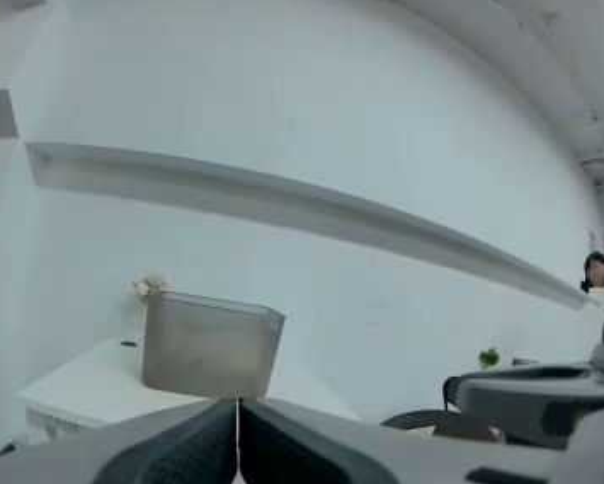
### Depth order question: does the spot at 312,33 come after the spot at 118,145 going away from the camera?
yes

### Which one is more distant from the lens: the spot at 451,413 or the spot at 41,128?
the spot at 451,413

### I want to know how far the spot at 203,193 is from the camera.
roughly 39 in

### Find the depth of the spot at 291,285.
roughly 43 in

### How far is the spot at 291,285 from the spot at 451,413?
roughly 37 in

### If I'm looking through this camera, how far away is the spot at 383,365?
roughly 48 in

